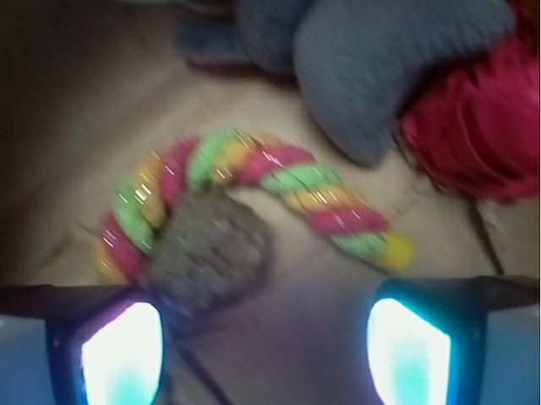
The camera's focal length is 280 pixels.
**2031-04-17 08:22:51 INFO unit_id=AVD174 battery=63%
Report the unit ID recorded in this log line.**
AVD174

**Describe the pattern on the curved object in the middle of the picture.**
It has twisted, spiralling stripes of pink, green and yellow-orange.

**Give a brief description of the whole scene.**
A curved, multicoloured twisted object lies on a pale surface around a rough grey-brown rock. A blue-grey plush item and some gathered red fabric are at the top, and two brightly glowing gripper fingers show at the bottom. The picture is dim and a little blurry.

**Tell me the distance between the camera and point column 24, row 187.**
3.6 in.

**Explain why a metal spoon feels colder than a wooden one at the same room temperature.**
Metal conducts heat away from your hand faster than wood does.

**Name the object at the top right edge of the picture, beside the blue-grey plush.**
It is a bunched-up piece of shiny, deep pink-red fabric.

